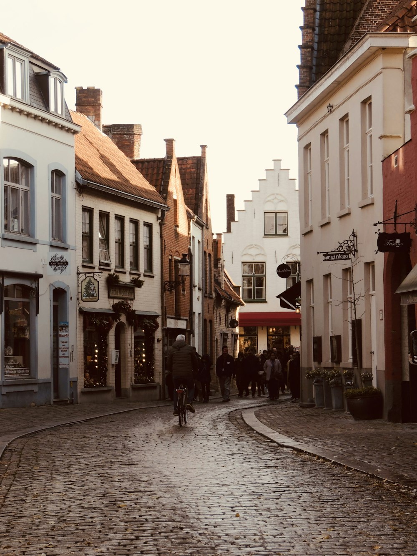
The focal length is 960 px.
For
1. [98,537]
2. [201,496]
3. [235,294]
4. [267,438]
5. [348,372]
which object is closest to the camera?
[98,537]

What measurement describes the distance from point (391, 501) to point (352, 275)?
13201 mm

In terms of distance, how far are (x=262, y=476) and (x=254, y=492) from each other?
1.22 m

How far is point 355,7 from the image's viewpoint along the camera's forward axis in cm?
2597

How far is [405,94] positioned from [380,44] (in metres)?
1.61

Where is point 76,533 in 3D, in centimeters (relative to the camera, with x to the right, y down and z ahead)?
(-103, 198, 745)

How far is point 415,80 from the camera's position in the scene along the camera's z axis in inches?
676

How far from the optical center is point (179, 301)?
3909 centimetres

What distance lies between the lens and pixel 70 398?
28500mm

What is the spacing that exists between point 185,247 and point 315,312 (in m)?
16.0

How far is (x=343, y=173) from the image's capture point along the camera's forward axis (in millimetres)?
22688

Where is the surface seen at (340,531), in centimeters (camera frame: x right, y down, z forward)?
(103, 196, 743)

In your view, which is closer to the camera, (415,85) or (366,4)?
(415,85)

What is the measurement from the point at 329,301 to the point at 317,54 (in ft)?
23.3

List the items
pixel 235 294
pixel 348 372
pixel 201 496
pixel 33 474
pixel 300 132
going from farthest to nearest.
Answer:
pixel 235 294
pixel 300 132
pixel 348 372
pixel 33 474
pixel 201 496

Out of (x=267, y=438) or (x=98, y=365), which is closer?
(x=267, y=438)

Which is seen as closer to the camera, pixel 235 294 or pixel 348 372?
pixel 348 372

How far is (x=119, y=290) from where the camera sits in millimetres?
32656

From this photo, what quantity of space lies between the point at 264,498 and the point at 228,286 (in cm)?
4603

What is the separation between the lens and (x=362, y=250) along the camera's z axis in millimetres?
20750

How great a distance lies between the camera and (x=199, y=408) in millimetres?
26797

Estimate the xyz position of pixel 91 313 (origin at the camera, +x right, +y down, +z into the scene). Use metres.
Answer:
(-3.69, 1.12, 30.30)

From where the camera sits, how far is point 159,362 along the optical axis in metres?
36.0
